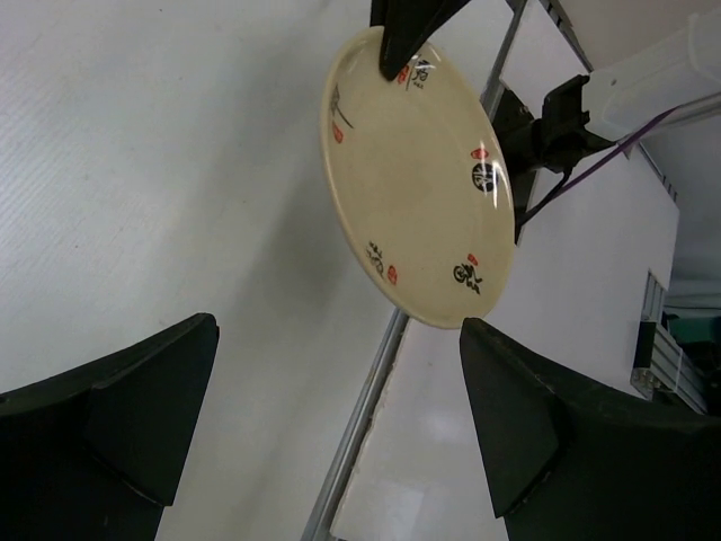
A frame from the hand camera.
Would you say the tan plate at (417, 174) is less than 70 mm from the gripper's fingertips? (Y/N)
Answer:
N
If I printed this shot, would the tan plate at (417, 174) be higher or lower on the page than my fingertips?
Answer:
higher
